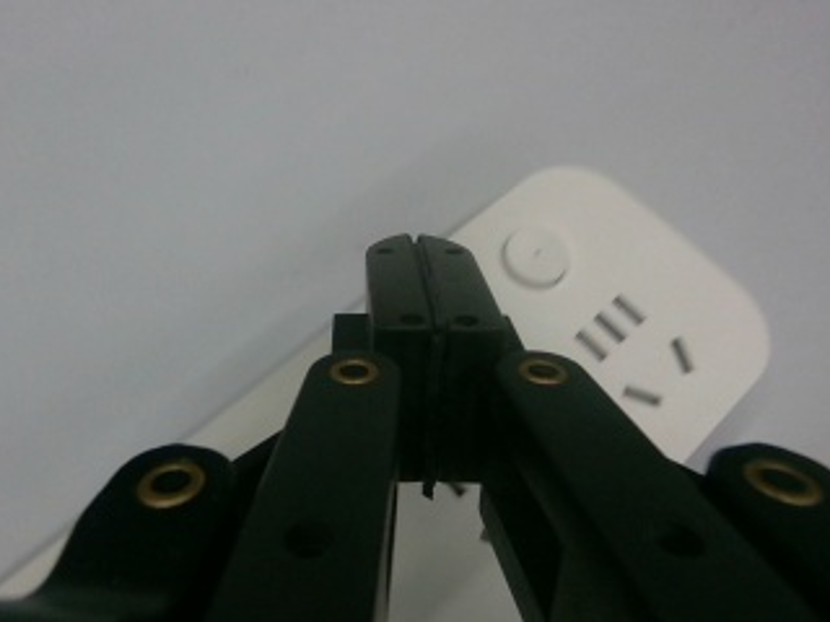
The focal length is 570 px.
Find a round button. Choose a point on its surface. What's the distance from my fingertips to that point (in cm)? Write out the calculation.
Where the fingertips would meet: at (398, 286), depth ≈ 10.8 cm
Round button: at (535, 252), depth ≈ 12.8 cm
Forward = object depth - fingertip depth = 12.8 - 10.8 = 2.0 cm
Right of the fingertips ≈ 3.2 cm
Down from the fingertips ≈ -0.9 cm
Total distance = sqrt(forward^2 + right^2 + down^2) = sqrt(2.0^2 + 3.2^2 + (-0.9)^2) = 3.9 cm
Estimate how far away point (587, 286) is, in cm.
12.7
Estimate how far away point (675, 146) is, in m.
0.184
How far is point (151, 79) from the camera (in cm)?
19.0
